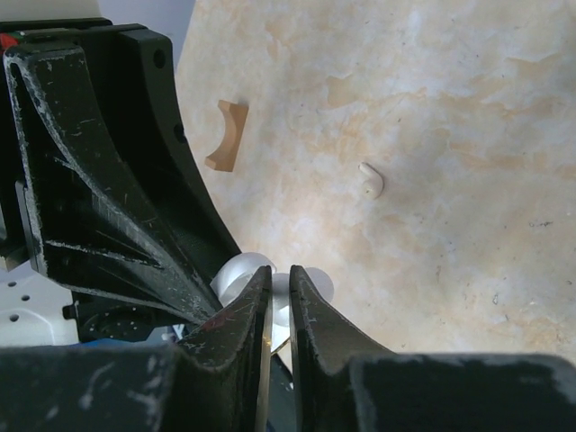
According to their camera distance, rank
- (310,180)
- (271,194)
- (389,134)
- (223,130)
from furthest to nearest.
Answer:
(223,130) > (271,194) > (310,180) > (389,134)

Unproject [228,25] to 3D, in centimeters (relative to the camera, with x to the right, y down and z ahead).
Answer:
(-7.3, -23.1, 47.2)

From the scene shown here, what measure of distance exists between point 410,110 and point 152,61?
19.0 cm

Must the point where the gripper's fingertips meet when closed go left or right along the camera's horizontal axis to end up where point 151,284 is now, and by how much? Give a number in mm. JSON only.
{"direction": "left", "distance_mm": 57}

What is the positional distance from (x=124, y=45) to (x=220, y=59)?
1.152 ft

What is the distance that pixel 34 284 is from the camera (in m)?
0.374

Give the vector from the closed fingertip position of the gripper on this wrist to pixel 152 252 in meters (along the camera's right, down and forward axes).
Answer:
(-0.053, -0.007, 0.010)

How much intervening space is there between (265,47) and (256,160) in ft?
0.395

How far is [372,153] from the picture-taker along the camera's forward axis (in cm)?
30.7

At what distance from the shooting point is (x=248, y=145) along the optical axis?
0.431m

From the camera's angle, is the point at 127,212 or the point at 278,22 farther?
the point at 278,22

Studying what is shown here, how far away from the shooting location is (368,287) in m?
0.305

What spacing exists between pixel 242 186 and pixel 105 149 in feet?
0.964

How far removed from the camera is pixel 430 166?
27.0 cm

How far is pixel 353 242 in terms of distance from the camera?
1.042ft

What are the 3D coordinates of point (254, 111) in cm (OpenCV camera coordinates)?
(-3.7, -11.4, 42.6)

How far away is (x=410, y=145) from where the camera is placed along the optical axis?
0.282 metres

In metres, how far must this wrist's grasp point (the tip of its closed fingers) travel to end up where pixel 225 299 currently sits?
0.032

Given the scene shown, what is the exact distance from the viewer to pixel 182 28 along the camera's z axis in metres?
0.577

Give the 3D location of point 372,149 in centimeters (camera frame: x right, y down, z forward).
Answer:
(6.6, -5.2, 30.7)

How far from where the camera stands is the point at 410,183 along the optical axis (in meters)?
0.280

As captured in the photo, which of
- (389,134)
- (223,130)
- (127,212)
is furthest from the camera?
(223,130)

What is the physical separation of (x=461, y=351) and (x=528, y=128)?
0.472ft

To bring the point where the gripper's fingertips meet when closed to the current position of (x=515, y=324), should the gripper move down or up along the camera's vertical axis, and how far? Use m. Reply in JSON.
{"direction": "down", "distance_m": 0.042}

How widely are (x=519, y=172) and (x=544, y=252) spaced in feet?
0.159

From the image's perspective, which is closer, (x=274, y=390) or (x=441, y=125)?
(x=441, y=125)

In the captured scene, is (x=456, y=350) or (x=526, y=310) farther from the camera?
(x=456, y=350)
